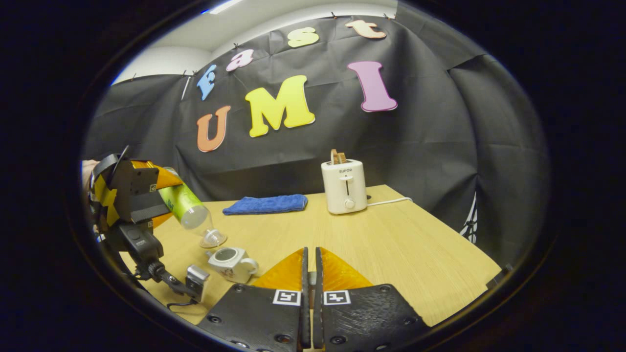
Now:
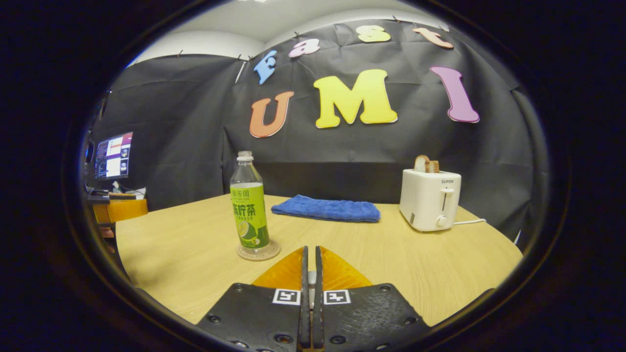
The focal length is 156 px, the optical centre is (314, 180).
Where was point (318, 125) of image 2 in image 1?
[251, 134]
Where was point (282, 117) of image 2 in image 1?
[223, 130]
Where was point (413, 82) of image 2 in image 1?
[331, 82]
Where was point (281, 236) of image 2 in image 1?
[227, 232]
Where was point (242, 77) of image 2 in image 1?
[187, 93]
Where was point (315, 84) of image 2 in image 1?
[246, 97]
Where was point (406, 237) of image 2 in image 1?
[324, 220]
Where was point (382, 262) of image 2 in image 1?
[294, 239]
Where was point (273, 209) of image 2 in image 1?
[224, 211]
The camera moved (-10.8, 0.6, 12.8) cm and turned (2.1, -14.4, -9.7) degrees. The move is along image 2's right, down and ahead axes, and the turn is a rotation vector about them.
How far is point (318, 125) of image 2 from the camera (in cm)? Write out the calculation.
In image 1: (251, 134)
Lens distortion: too large to triangulate
Depth by eye ≈ 66.2 cm
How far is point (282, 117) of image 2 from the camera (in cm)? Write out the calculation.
In image 1: (223, 130)
Lens distortion: too large to triangulate
Depth by eye ≈ 74.7 cm
